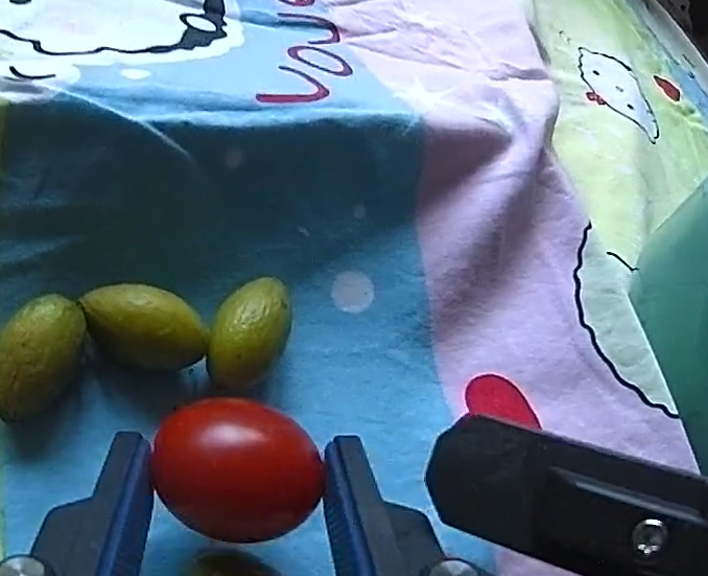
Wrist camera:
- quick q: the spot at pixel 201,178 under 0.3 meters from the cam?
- yes
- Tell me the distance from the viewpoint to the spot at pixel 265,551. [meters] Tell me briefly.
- The depth of the spot at pixel 265,551 is 0.135 meters.
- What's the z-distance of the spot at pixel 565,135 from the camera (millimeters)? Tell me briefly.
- The spot at pixel 565,135 is at a depth of 289 millimeters.
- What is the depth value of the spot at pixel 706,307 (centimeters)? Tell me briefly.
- The spot at pixel 706,307 sits 18.2 centimeters from the camera.
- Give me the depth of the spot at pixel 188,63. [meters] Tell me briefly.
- The depth of the spot at pixel 188,63 is 0.168 meters.
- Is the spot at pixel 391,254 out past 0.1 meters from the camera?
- yes
